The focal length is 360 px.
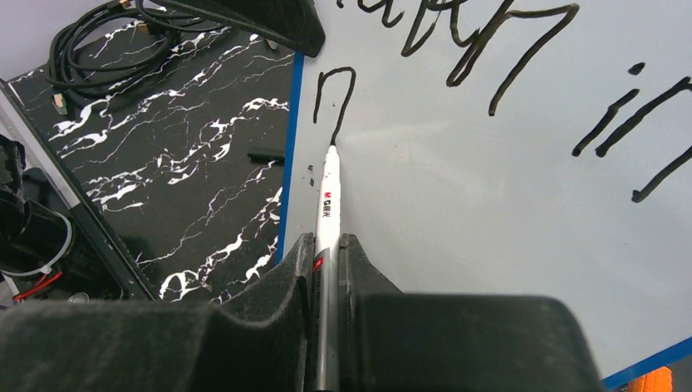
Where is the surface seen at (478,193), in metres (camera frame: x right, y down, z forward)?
(0.060, -0.001, 0.163)

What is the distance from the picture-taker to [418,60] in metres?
0.148

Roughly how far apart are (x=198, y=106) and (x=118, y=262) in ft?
0.661

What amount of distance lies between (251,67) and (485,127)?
1.307 feet

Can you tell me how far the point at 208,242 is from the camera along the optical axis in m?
0.356

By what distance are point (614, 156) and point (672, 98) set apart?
0.077 feet

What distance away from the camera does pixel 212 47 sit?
49.1 centimetres

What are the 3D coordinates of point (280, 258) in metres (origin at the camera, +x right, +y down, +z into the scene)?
(-0.055, 0.053, 0.302)

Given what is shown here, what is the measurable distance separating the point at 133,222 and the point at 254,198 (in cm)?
12.5

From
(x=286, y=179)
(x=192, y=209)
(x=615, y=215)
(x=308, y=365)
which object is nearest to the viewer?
(x=308, y=365)

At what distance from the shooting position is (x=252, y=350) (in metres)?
0.048

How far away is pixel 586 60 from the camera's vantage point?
0.115 m

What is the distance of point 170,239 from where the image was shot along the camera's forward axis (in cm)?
35.8

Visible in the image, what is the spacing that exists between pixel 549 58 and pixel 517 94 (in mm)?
16

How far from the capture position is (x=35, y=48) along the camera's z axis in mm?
496

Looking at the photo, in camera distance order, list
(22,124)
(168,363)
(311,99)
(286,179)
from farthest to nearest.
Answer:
(22,124), (286,179), (311,99), (168,363)

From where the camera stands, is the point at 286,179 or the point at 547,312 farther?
the point at 286,179

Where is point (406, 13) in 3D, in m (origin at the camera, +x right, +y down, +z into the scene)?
(0.024, -0.071, 0.141)

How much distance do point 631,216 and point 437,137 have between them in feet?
0.259

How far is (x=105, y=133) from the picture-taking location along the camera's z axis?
1.387 feet

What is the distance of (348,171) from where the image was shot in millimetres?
203

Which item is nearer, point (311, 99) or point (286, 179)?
point (311, 99)

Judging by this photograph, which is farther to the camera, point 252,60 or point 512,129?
point 252,60
